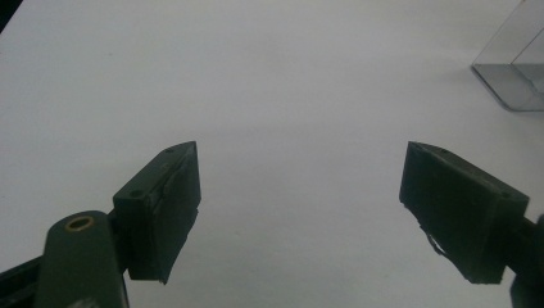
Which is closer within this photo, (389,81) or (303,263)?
(303,263)

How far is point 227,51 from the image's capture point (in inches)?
8.85

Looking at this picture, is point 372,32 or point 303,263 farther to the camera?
point 372,32

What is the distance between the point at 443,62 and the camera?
24.7cm

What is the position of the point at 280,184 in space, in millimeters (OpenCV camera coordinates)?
(5, 17, 157)

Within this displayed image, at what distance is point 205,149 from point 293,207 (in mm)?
62

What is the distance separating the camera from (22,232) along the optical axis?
128 millimetres

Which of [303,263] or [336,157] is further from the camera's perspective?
[336,157]

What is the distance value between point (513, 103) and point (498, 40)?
0.052 metres

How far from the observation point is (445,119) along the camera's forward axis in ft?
0.661

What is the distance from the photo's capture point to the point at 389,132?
18.8 centimetres

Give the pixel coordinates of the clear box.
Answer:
[513,71]

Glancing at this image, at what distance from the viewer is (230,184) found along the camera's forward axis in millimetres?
154

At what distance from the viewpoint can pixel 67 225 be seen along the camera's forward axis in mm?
62

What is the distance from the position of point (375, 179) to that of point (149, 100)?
0.152m

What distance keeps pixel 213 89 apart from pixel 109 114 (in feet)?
0.224

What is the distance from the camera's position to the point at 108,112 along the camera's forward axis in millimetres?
175

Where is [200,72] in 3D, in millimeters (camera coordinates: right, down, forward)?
(-53, -61, 206)
